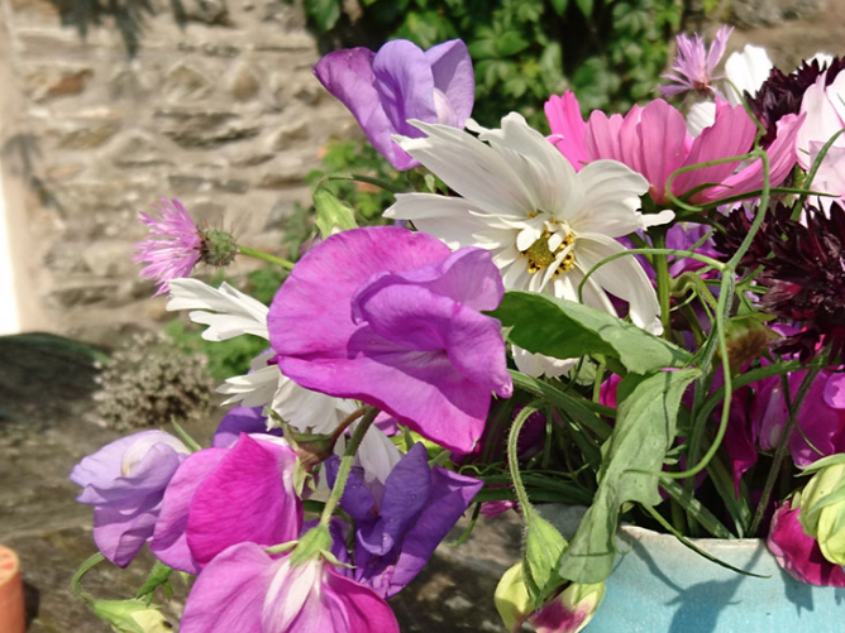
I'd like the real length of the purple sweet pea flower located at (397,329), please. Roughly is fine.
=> 57 millimetres
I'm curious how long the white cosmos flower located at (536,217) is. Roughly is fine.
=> 73 millimetres
